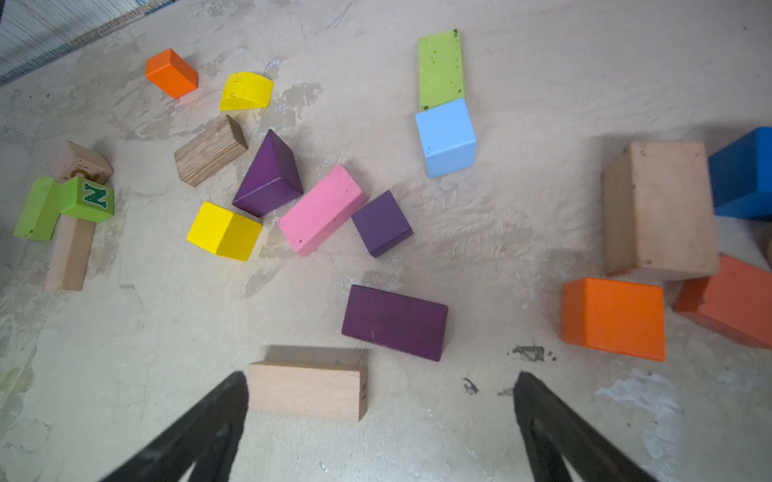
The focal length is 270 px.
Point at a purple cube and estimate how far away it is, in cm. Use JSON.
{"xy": [381, 223], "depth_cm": 17.6}
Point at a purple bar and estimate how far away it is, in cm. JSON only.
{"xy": [394, 322], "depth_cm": 16.0}
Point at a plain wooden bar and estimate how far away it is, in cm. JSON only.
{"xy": [306, 390], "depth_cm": 16.4}
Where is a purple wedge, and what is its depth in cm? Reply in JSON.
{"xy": [269, 175], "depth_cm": 19.0}
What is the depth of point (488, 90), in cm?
19.5
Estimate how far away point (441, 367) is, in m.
0.161
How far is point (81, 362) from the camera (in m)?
0.232
